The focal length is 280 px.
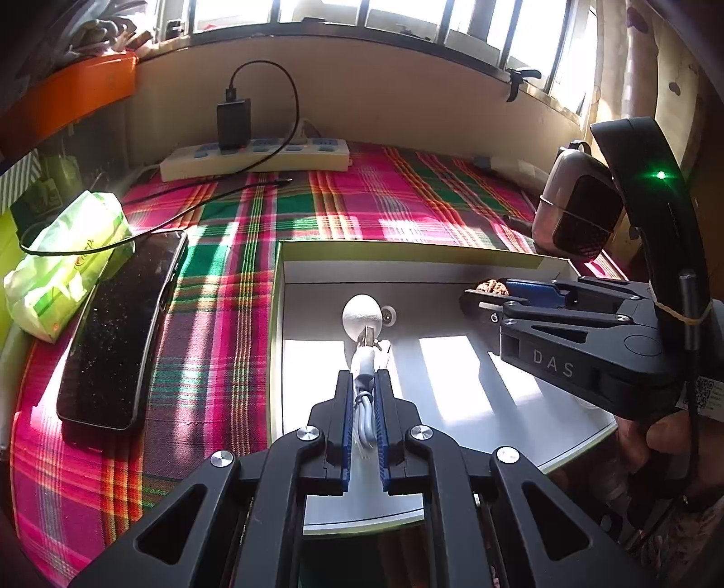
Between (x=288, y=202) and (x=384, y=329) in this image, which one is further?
(x=288, y=202)

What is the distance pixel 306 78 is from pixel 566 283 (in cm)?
44.6

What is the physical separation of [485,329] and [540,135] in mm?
570

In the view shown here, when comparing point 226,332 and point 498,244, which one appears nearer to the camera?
point 226,332

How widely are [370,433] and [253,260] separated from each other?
146 mm

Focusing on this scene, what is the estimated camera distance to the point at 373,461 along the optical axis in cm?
11.6

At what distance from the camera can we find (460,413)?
0.451ft

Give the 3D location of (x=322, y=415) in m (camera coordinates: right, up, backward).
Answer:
(-0.013, -0.037, -0.091)

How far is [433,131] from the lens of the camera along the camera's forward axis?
1.410ft

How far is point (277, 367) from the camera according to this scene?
12.8 centimetres

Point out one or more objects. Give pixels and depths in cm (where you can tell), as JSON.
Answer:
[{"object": "green tissue pack", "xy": [59, 280]}, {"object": "black phone", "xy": [118, 335]}, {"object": "bundled white USB cable", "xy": [364, 362]}, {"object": "shallow white box", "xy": [407, 248], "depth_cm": 17.2}]

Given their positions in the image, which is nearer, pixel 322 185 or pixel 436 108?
pixel 322 185

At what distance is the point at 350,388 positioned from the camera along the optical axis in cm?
10.7

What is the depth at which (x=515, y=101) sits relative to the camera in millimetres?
381

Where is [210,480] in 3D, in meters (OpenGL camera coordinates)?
(-0.038, -0.044, -0.053)

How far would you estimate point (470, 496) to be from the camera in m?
0.050

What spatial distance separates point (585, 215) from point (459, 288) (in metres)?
0.201

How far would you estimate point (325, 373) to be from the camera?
142 millimetres
